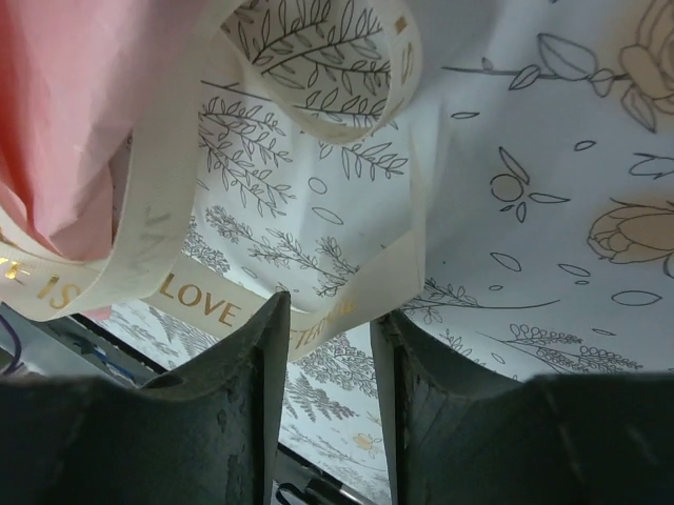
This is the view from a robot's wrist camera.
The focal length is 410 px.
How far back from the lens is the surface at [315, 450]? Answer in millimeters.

311 millimeters

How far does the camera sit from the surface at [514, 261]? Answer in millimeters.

111 millimeters

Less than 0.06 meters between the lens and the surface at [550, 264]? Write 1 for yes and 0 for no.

0

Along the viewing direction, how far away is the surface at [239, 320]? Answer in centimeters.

16.9 centimeters

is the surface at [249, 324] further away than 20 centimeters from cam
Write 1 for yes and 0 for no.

0

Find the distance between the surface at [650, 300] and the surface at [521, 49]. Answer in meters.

0.068 meters

